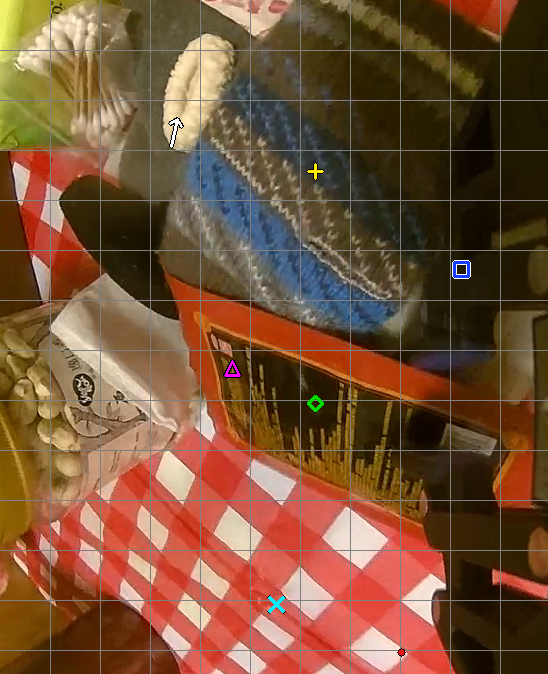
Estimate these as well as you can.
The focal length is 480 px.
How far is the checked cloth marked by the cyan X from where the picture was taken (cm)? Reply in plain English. The camera is 26.3 cm from the checked cloth marked by the cyan X.
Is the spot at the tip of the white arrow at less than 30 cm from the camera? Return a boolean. true
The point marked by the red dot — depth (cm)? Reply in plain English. Approximately 22.0 cm.
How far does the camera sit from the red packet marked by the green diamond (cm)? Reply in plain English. It's about 16.4 cm away.
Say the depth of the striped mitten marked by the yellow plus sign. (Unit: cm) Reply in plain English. 13.7 cm, roughly.
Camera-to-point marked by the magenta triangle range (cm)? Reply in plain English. Maybe 18.3 cm.
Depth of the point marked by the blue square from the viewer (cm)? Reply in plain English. The point marked by the blue square sits about 8.5 cm away.
